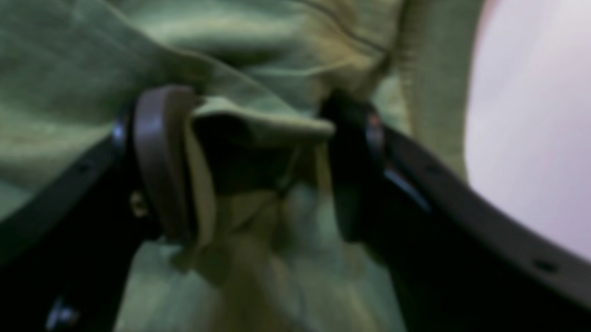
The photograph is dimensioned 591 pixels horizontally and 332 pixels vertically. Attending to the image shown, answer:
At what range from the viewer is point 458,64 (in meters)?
0.12

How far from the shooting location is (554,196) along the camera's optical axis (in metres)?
0.14

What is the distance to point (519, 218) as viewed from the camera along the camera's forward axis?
0.14m

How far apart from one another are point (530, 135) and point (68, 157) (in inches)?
6.24

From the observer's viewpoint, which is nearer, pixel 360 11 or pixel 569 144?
pixel 360 11

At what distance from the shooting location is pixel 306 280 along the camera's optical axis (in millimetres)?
118

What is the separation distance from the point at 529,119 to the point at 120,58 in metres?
0.14

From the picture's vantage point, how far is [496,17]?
0.436ft

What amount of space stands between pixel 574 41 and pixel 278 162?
0.12m

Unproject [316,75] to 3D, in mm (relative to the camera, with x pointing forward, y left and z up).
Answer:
(103, -6, 26)

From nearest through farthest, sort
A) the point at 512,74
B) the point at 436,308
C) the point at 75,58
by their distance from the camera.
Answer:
the point at 436,308 → the point at 75,58 → the point at 512,74

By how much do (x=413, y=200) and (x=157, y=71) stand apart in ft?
0.25

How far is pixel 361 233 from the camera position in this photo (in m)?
0.10

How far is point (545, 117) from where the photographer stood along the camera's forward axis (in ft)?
0.45

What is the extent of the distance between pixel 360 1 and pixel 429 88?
0.118 feet

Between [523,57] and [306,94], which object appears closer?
[306,94]

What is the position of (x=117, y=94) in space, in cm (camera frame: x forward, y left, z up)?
(10.4, 5.4, 2.2)

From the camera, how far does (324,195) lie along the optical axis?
4.58 inches

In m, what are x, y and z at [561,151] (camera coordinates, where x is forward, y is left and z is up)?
(0.140, -0.096, 0.006)

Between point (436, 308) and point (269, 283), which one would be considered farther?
point (269, 283)

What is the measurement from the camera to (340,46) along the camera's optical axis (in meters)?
0.11

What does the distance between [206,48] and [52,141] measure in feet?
0.19

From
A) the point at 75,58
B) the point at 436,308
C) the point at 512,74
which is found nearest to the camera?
the point at 436,308
